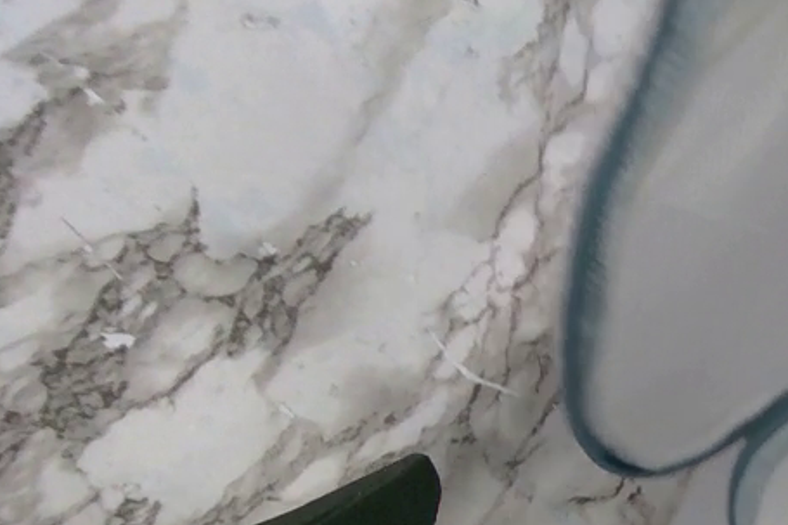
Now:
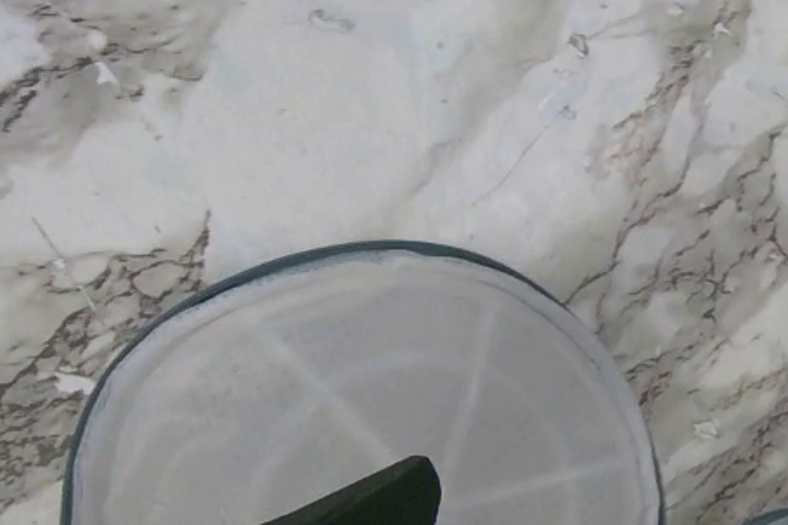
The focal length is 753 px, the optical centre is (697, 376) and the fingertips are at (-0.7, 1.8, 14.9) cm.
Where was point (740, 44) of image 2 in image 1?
out of view
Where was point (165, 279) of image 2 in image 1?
[171, 246]
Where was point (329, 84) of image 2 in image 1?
[269, 70]
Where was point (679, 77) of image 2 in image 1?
[562, 5]
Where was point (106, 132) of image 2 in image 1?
[103, 141]
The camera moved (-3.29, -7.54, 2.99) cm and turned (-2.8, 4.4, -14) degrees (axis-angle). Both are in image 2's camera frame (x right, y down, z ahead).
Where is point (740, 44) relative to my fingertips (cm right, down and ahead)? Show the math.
Match in image 1: out of view, so can't triangulate
Depth by eye ~ 28.8 cm
Right of the camera = (x - centre x) * depth / focal length = (740 - 697) * 28.8 / 753 = 1.6 cm
Down from the camera = (y - centre y) * depth / focal length = (44 - 376) * 28.8 / 753 = -12.7 cm
From the fingertips = (right, down, depth) - fingertips = (1.6, -12.7, 28.8) - (-0.7, 1.8, 14.9) = (2.3, -14.5, 13.9) cm
Between the fingers? no
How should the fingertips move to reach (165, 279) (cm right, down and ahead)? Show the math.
Match in image 1: (171, 246)
Lens distortion: small
With the camera's turn undone = (171, 246) rotated by (2.8, -4.4, 14) degrees = (128, 59)
Disparity in y = 59 - 279 = -220 px
Pixels from centre = 59 - 376 = -317 px
Depth = (focal length * move down - pixels from centre * move ahead) / disparity = (753 * (-7.54) - (-317) * 2.99) / (-220) = (-5677.62 - (-947.83)) / (-220) = -4729.79 / (-220) = 21.5 cm
Right of the camera ~ -15.4 cm
Down from the camera ~ -2.8 cm
From the fingertips = (right, down, depth) - fingertips = (-15.4, -2.8, 21.5) - (-0.7, 1.8, 14.9) = (-14.7, -4.6, 6.6) cm
Between the fingers? no
